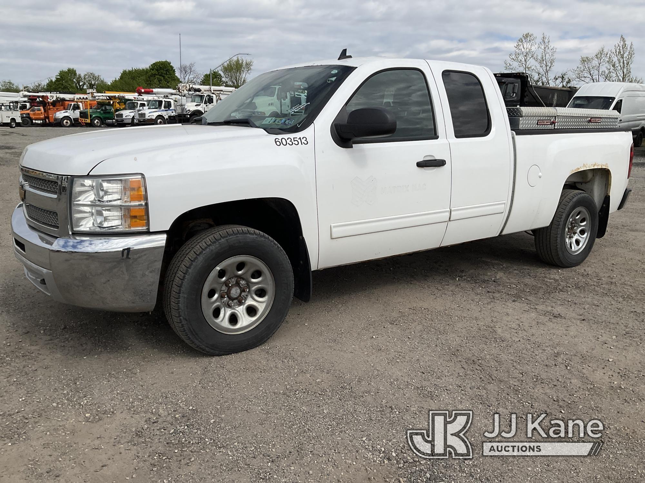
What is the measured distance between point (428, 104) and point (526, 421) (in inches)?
96.8

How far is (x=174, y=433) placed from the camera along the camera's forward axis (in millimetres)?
2797

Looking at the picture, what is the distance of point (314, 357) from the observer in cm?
365

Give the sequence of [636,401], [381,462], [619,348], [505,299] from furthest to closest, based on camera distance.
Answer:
[505,299] > [619,348] > [636,401] > [381,462]

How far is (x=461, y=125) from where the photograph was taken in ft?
14.8

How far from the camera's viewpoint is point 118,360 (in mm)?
3568

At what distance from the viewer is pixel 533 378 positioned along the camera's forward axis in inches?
134

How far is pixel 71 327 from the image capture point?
4.02 meters

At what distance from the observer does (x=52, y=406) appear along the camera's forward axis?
3016 mm

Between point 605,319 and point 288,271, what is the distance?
251 cm

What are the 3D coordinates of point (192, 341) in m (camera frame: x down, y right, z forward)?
(0.61, -0.79, 3.45)

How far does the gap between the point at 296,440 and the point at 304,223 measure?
1478mm

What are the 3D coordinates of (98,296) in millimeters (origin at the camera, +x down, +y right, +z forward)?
(310, -1269, 3225)

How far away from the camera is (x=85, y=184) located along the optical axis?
3.12m

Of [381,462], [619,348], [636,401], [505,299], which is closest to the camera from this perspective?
[381,462]

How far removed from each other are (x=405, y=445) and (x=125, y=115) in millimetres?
38251

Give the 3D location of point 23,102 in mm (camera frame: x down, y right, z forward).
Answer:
(-10429, -22392, 42594)

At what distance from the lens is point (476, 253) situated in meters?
6.32

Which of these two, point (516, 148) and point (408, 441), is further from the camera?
point (516, 148)

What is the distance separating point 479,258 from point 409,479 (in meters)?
3.93

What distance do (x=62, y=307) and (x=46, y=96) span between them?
45.1 metres

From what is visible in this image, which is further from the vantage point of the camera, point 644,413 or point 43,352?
point 43,352

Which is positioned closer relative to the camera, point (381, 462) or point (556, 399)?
point (381, 462)
